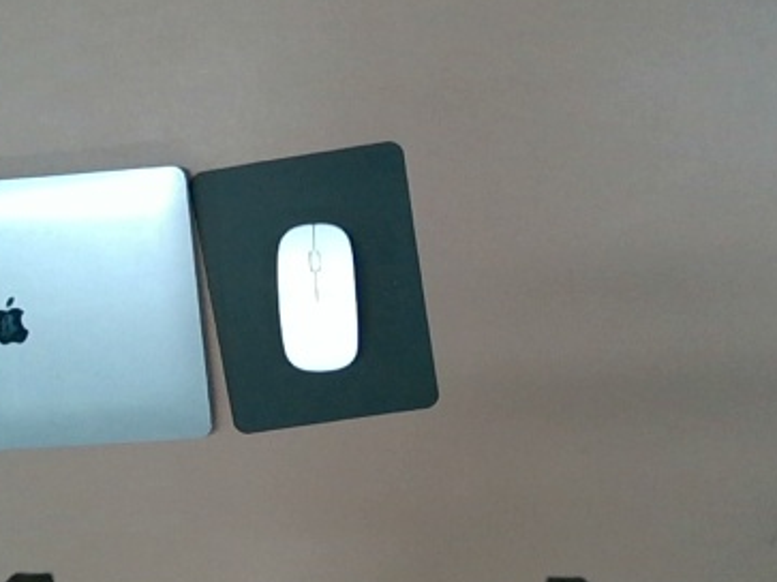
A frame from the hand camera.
**Question:** Suppose the closed silver laptop and the white mouse switched positions. On which side of the white mouse would the closed silver laptop then be, left or right?
**Answer:** right

**Question:** If the image were cropped to keep only x >= width / 2, would the closed silver laptop be cut out?
**Answer:** yes

